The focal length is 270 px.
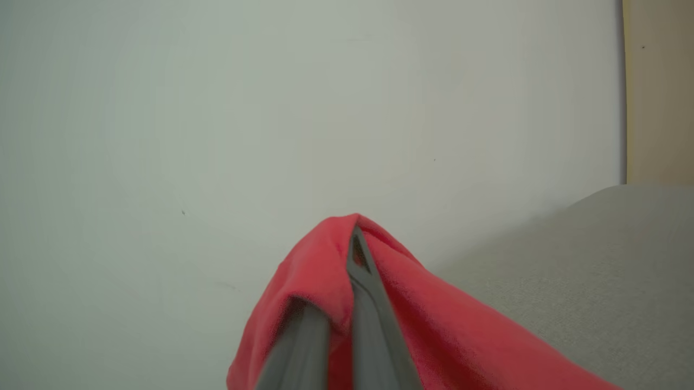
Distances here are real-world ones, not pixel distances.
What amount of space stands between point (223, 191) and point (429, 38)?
0.551 m

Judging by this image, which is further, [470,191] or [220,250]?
[470,191]

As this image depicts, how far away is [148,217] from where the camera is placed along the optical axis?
1.530 feet

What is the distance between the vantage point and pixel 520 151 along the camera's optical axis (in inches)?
27.72

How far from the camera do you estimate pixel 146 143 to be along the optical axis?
17.58 inches

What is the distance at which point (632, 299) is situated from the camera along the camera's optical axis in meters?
0.314

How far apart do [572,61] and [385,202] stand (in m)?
0.711

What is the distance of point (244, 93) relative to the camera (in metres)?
0.481

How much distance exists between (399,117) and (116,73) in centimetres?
52.7

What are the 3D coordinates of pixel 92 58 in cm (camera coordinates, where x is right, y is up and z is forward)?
(-40.8, 25.8, 40.0)

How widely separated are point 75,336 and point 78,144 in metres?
0.347

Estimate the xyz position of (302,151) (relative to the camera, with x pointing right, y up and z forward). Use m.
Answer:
(-0.086, 0.134, 0.531)

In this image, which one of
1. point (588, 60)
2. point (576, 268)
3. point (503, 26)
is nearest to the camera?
point (576, 268)

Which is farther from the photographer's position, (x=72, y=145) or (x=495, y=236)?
(x=495, y=236)

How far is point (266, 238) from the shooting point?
21.24 inches

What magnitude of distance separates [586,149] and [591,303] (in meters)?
0.709

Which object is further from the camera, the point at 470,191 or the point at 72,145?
the point at 470,191

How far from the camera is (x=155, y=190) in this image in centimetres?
46.3

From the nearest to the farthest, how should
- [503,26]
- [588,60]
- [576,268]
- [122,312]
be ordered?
[576,268], [122,312], [503,26], [588,60]

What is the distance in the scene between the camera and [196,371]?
534mm

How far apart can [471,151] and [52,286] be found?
0.906 m

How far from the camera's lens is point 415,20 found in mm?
552

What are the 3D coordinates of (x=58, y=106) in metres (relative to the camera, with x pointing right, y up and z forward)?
(-0.462, 0.179, 0.397)
